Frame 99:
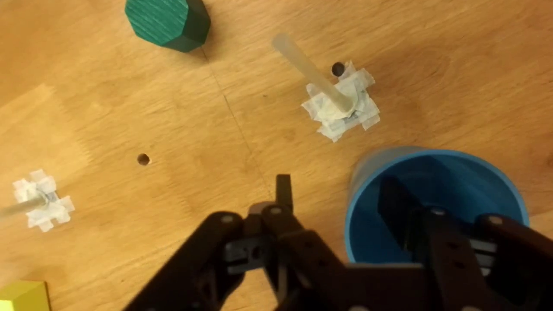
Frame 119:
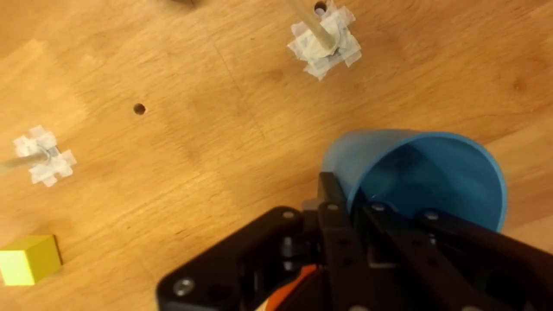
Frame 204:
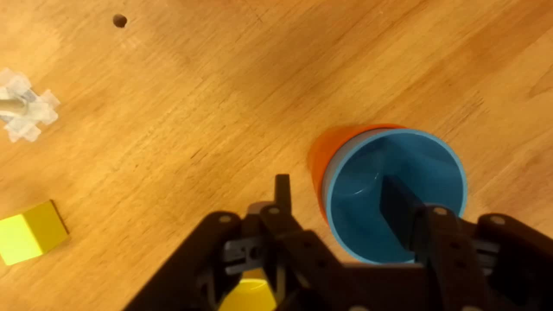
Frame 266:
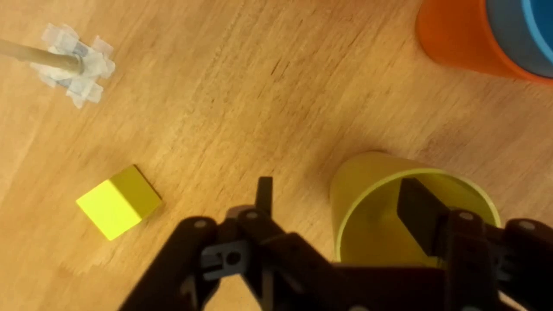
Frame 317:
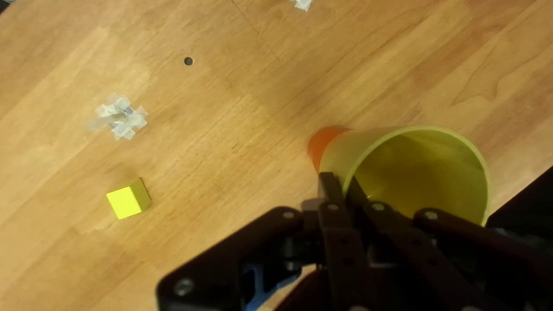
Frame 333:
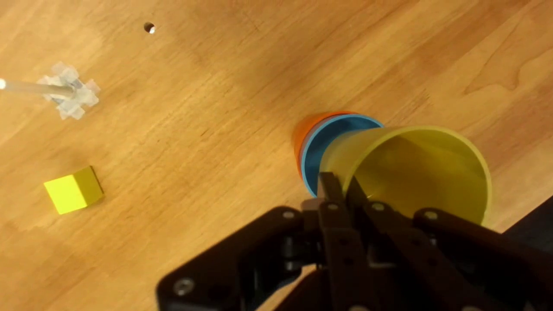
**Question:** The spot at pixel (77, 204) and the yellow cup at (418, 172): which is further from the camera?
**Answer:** the spot at pixel (77, 204)

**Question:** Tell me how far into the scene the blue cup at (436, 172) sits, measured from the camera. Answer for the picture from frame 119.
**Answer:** around 7.4 in

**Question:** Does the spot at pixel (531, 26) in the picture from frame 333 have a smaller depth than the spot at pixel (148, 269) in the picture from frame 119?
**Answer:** no

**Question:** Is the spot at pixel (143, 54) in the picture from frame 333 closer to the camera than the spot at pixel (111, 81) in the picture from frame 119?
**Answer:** no

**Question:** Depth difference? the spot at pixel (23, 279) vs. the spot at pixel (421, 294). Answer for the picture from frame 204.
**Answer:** around 7.2 in

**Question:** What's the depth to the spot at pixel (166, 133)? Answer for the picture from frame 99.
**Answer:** around 9.3 in

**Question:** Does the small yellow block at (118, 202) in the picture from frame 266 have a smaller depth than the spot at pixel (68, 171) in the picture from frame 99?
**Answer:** yes

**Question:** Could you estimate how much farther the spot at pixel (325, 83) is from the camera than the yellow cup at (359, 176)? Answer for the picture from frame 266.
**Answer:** around 1.7 in

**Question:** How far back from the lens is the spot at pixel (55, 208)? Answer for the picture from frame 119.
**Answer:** around 11.2 in

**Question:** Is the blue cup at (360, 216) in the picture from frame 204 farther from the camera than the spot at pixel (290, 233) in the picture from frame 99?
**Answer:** yes

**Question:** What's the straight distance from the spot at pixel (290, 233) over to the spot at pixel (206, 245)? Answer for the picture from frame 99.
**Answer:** around 1.1 in

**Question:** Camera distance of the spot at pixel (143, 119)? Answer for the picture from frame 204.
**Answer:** around 9.7 in

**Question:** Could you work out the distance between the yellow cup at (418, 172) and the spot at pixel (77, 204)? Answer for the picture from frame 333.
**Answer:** around 11.9 in

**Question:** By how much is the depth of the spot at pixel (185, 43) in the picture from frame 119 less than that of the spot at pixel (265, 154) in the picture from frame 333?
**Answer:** 4.2 in

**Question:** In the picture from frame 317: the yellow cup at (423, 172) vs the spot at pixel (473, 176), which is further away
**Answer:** the yellow cup at (423, 172)

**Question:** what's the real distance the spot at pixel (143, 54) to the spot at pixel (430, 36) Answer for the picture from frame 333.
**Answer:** around 11.5 in

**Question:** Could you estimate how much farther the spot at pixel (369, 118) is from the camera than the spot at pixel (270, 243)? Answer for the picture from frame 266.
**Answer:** around 4.7 in

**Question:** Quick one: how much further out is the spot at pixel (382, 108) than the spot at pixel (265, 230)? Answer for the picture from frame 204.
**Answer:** around 5.8 in

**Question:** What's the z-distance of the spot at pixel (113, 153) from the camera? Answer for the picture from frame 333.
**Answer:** around 12.8 in

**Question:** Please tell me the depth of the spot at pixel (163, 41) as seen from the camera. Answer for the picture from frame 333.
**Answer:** around 12.0 in

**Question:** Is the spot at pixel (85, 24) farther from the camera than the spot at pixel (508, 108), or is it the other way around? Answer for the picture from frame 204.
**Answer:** the spot at pixel (508, 108)

